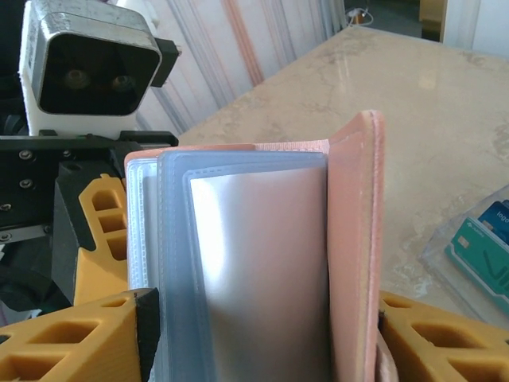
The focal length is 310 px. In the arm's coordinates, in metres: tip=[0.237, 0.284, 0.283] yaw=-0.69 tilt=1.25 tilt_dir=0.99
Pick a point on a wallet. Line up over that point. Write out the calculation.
Wallet: pixel (354, 150)
Spot straight below the gripper: (254, 302)
Gap right in the picture ≈ 0.035 m
Gap up in the picture ≈ 0.008 m
Picture right, in the arm's axes = (cos(yaw), sin(yaw)) = (cos(-0.69), sin(-0.69)) = (0.771, -0.637)
Picture up, in the arm's axes = (-sin(yaw), cos(yaw)) = (0.637, 0.771)
Move = gap right · picture right + gap up · picture up = 0.035 · (0.771, -0.637) + 0.008 · (0.637, 0.771) = (0.032, -0.016) m
New position = tip + move = (0.237, 0.284) + (0.032, -0.016) = (0.269, 0.268) m
Distance to move = √(0.032² + (-0.016)²) = 0.036 m
Lined up before the move (within 0.02 m)? 0.036 ≥ 0.02, so no
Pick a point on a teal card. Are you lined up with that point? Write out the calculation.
Teal card: pixel (475, 250)
Spot straight below the gripper: (254, 302)
Gap right in the picture ≈ 0.154 m
Gap up in the picture ≈ 0.128 m
Picture right, in the arm's axes = (cos(yaw), sin(yaw)) = (cos(-0.69), sin(-0.69)) = (0.771, -0.637)
Picture up, in the arm's axes = (-sin(yaw), cos(yaw)) = (0.637, 0.771)
Move = gap right · picture right + gap up · picture up = 0.154 · (0.771, -0.637) + 0.128 · (0.637, 0.771) = (0.200, 0.001) m
New position = tip + move = (0.237, 0.284) + (0.200, 0.001) = (0.437, 0.285) m
Distance to move = √(0.200² + 0.001²) = 0.200 m
Lined up (within 0.02 m)? 0.200 ≥ 0.02, so no
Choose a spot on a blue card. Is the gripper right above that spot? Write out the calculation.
Blue card: pixel (495, 216)
Spot straight below the gripper: (254, 302)
Gap right in the picture ≈ 0.179 m
Gap up in the picture ≈ 0.151 m
Picture right, in the arm's axes = (cos(yaw), sin(yaw)) = (cos(-0.69), sin(-0.69)) = (0.771, -0.637)
Picture up, in the arm's axes = (-sin(yaw), cos(yaw)) = (0.637, 0.771)
Move = gap right · picture right + gap up · picture up = 0.179 · (0.771, -0.637) + 0.151 · (0.637, 0.771) = (0.234, 0.002) m
New position = tip + move = (0.237, 0.284) + (0.234, 0.002) = (0.471, 0.286) m
Distance to move = √(0.234² + 0.002²) = 0.234 m
Lined up (within 0.02 m)? 0.234 ≥ 0.02, so no
